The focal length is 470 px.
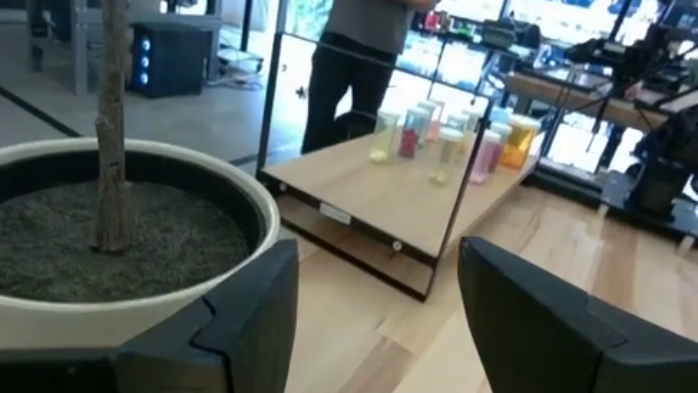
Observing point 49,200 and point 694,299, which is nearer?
point 49,200

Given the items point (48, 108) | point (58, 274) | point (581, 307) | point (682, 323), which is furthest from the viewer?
point (48, 108)

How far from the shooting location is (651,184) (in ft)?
2.210

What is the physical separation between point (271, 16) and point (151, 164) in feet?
15.132

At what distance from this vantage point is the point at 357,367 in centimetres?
32.0

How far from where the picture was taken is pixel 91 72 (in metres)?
3.148

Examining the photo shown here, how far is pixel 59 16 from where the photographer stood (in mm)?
3135

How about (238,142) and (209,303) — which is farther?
(238,142)

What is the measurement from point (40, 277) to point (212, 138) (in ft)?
8.775

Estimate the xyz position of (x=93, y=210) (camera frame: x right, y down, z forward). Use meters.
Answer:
(-0.111, 0.006, 0.198)

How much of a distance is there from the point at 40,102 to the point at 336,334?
10.012 feet

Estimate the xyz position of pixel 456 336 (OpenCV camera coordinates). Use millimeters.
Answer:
(83, 109, 369)

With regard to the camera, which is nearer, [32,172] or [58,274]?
[58,274]

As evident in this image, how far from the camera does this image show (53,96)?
2.825 m

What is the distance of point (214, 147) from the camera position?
2587 millimetres

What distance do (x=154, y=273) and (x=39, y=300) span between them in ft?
0.127

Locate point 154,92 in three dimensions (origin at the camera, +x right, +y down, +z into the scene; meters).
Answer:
(-1.358, -0.722, 3.151)

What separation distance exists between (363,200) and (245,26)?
4.350m

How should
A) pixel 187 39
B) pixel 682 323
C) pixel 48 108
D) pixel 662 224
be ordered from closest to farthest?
pixel 682 323 → pixel 662 224 → pixel 48 108 → pixel 187 39

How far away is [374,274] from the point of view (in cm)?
42.1

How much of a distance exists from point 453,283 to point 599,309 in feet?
1.219

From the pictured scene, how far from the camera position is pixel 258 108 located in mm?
3415

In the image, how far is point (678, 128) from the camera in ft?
2.038
